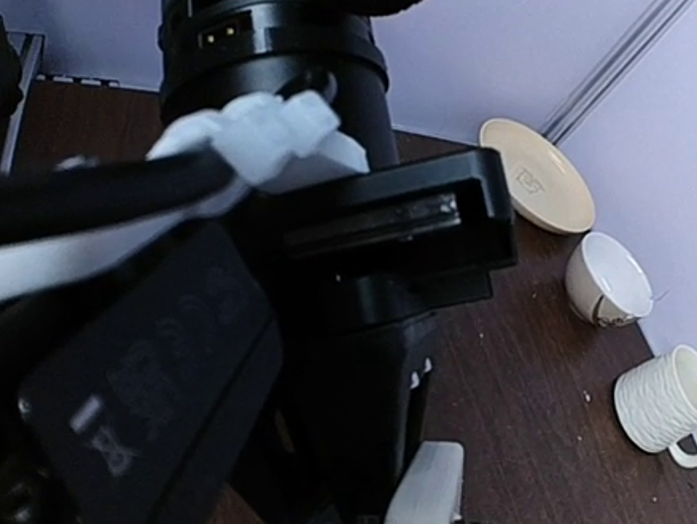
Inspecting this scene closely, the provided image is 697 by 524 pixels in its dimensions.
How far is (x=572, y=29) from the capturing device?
2.088 ft

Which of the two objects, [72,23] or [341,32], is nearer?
[341,32]

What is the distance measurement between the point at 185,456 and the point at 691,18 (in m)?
0.813

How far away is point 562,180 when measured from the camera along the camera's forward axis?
720mm

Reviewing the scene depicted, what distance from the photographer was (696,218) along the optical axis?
1.966 ft

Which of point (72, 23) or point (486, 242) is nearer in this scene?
point (486, 242)

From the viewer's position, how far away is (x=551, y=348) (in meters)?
0.532

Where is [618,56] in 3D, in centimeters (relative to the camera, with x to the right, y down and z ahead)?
(38.7, -30.3, 68.0)

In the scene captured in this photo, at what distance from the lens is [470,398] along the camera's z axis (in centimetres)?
44.6

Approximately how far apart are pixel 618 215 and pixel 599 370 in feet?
0.884

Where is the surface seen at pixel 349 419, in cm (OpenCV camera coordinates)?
(0.0, 3.0, 10.0)

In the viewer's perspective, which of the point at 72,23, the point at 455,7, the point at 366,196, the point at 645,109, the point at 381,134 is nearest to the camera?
the point at 366,196

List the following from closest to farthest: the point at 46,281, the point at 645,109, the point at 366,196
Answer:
the point at 46,281 → the point at 366,196 → the point at 645,109

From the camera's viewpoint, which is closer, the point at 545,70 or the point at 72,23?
the point at 72,23

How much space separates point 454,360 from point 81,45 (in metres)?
0.476

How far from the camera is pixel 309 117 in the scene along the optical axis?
60 millimetres

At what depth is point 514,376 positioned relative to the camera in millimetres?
484

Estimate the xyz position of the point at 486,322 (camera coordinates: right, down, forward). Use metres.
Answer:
(0.133, 0.059, 0.510)

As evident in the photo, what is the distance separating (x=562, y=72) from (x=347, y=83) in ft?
2.319

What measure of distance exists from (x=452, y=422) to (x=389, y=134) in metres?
0.350

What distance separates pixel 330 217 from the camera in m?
0.099

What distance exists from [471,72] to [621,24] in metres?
0.239

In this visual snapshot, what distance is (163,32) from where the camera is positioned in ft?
0.396
